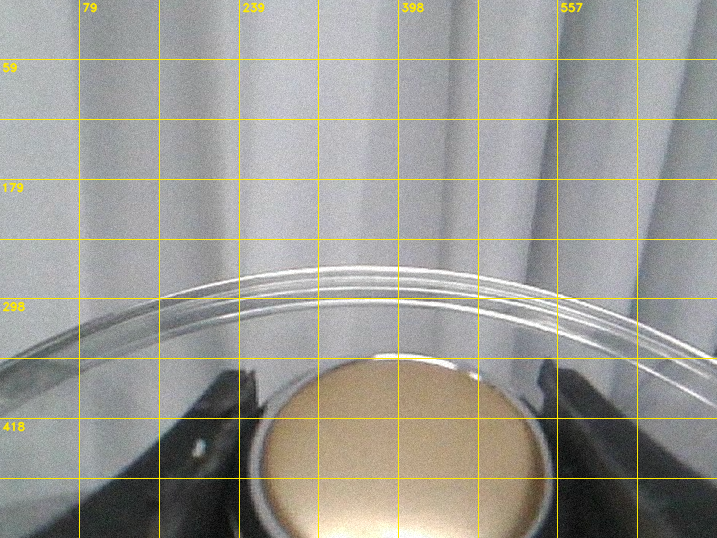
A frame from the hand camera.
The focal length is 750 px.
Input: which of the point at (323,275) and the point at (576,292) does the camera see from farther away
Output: point at (576,292)
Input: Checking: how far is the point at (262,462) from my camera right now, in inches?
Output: 3.7
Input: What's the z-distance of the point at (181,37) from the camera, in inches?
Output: 17.6
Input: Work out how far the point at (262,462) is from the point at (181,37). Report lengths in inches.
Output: 15.7
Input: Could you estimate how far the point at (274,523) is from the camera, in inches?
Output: 3.4
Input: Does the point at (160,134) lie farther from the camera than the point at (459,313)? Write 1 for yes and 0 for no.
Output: 1
